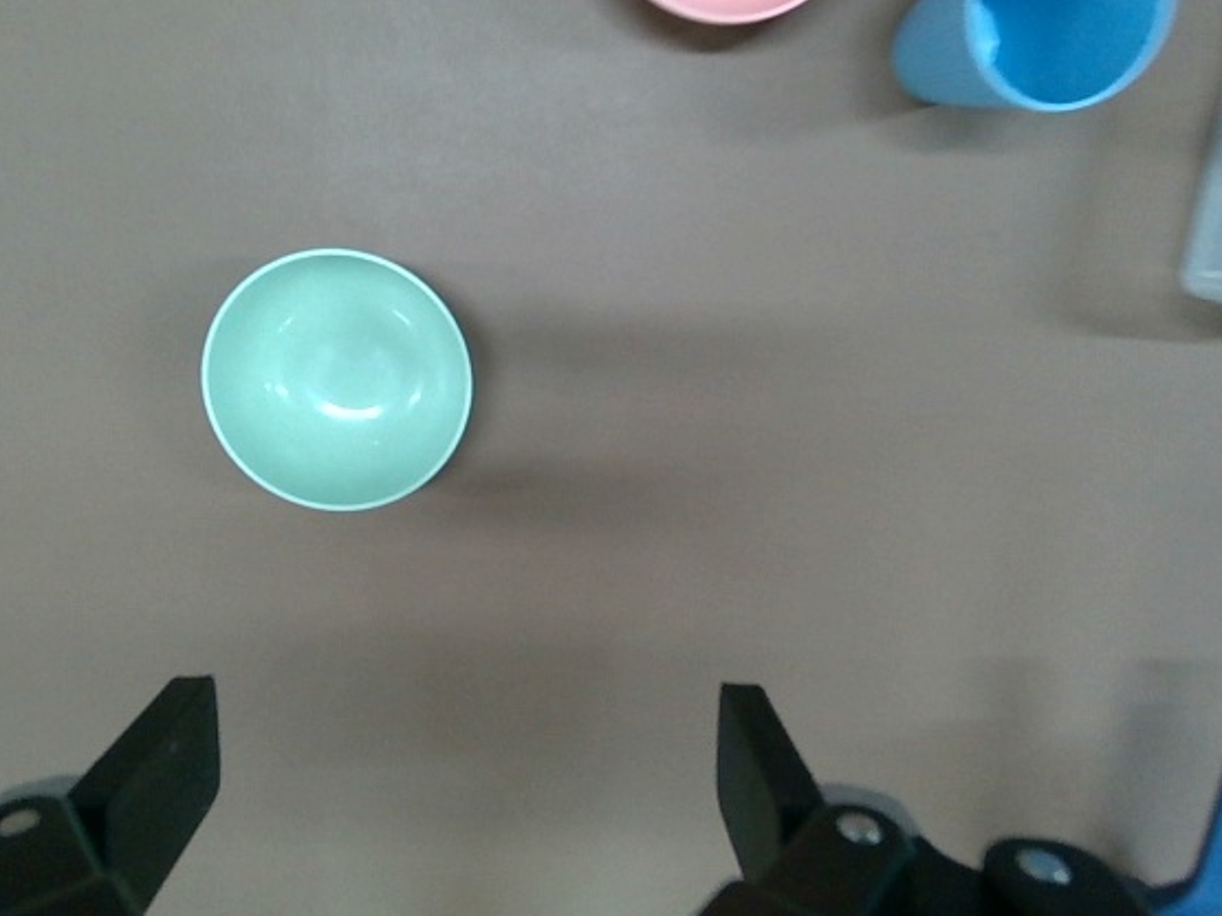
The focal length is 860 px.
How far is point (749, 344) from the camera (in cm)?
48.0
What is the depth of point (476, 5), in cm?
43.7
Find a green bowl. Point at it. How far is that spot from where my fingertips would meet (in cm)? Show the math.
Where the fingertips would meet: at (475, 701), depth ≈ 16.4 cm
Green bowl: at (337, 371), depth ≈ 47.1 cm
Ahead = object depth - fingertip depth = 47.1 - 16.4 = 30.7 cm
Right of the fingertips ≈ -9.6 cm
Down from the fingertips ≈ -7.1 cm
Straight-line distance = √(ahead² + right² + down²) = √(30.7² + (-9.6)² + (-7.1)²) = 32.9 cm
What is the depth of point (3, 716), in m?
0.524
